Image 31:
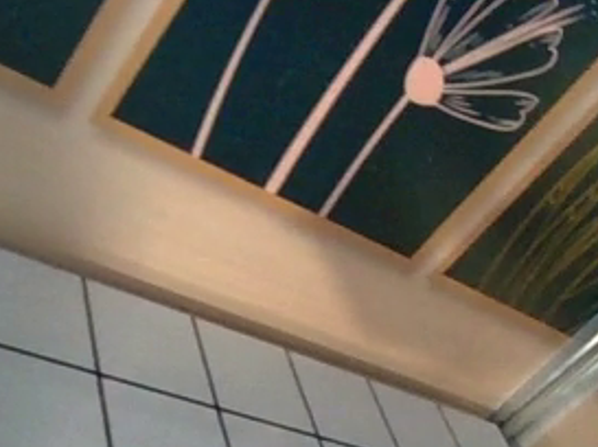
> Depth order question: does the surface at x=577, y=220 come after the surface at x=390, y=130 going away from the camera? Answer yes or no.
Yes.
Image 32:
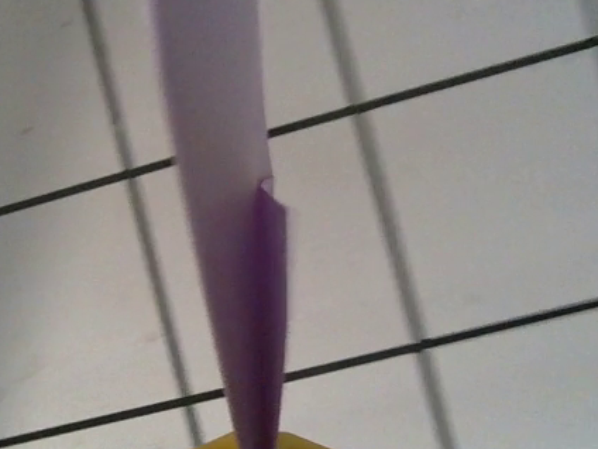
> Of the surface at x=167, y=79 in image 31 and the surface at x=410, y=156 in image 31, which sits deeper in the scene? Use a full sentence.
Of the surface at x=167, y=79 in image 31 and the surface at x=410, y=156 in image 31, the one sitting further away is the surface at x=410, y=156 in image 31.
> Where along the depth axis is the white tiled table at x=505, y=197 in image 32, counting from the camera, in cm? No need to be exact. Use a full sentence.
Relative to the camera, the white tiled table at x=505, y=197 in image 32 sits at a depth of 23 centimetres.
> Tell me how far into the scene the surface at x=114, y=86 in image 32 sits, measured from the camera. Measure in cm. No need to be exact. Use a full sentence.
The estimated depth of the surface at x=114, y=86 in image 32 from the camera is 24 centimetres.
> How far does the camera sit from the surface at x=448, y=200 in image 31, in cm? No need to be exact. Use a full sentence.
Along the camera's viewing axis, the surface at x=448, y=200 in image 31 is 75 centimetres out.
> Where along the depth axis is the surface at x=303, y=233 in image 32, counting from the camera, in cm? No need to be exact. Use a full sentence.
The distance from the camera to the surface at x=303, y=233 in image 32 is 23 centimetres.
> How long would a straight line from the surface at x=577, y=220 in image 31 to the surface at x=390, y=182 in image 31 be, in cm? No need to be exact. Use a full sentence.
As the crow flies, the surface at x=577, y=220 in image 31 to the surface at x=390, y=182 in image 31 is 21 centimetres.
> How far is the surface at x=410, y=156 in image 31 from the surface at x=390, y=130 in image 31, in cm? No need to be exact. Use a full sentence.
The actual distance between the surface at x=410, y=156 in image 31 and the surface at x=390, y=130 in image 31 is close to 3 centimetres.
